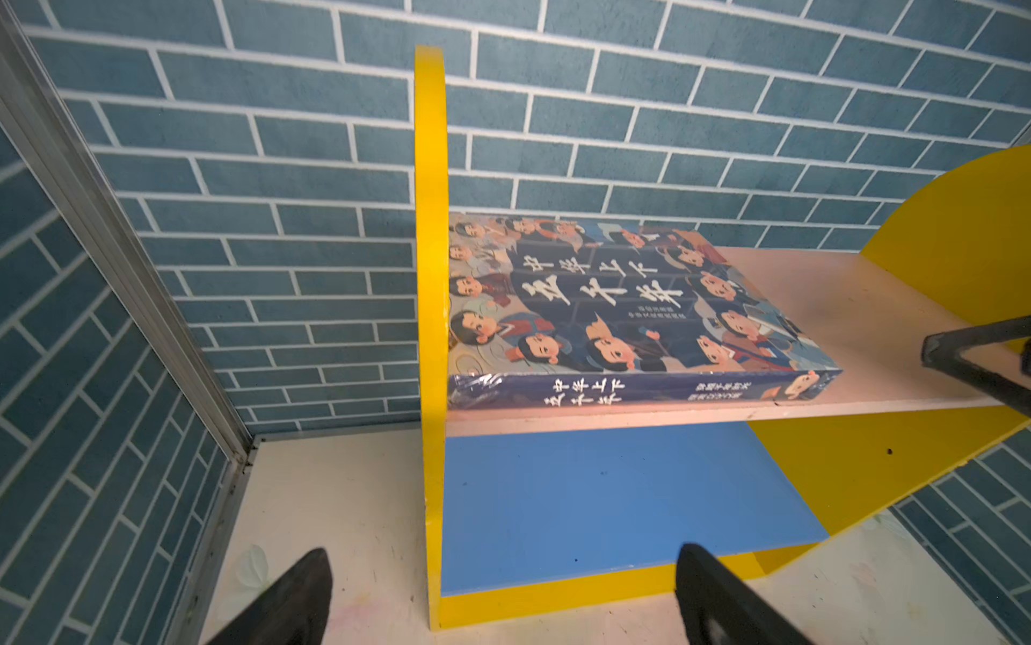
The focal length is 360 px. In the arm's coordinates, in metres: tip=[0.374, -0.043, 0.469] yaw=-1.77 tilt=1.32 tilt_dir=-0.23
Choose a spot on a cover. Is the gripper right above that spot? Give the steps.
Cover: pixel (603, 312)
Going straight down, the gripper lands at: (486, 601)
Error right in the image ~ 0.069 m
Error up in the image ~ 0.144 m
Image right, in the arm's axes = (cos(yaw), sin(yaw)) = (cos(-1.77), sin(-1.77)) = (-0.198, -0.980)
Image up, in the arm's axes = (-sin(yaw), cos(yaw)) = (0.980, -0.198)
Move = error right * image right + error up * image up = 0.069 * (-0.198, -0.980) + 0.144 * (0.980, -0.198) = (0.127, -0.096) m
New position = tip + move = (0.374, -0.043) + (0.127, -0.096) = (0.501, -0.139) m
Distance to move = sqrt(0.127**2 + (-0.096)**2) = 0.159 m
Lined up (within 0.02 m)? 0.159 >= 0.02, so no
